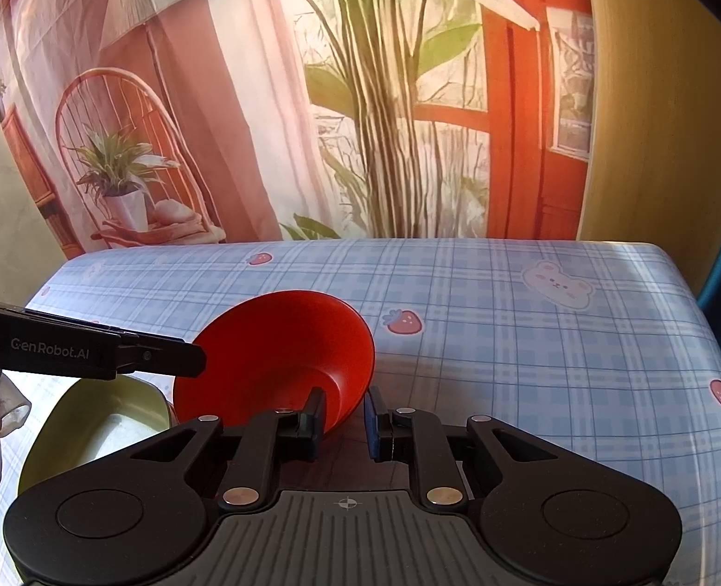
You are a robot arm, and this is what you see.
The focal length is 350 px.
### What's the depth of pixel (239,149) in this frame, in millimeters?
410

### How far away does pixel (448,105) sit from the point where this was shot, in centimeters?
30

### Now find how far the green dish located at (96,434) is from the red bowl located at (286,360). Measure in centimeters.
17

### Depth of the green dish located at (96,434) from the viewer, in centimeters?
19

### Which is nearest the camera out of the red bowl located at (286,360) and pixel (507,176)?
red bowl located at (286,360)

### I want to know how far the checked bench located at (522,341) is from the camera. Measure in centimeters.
22

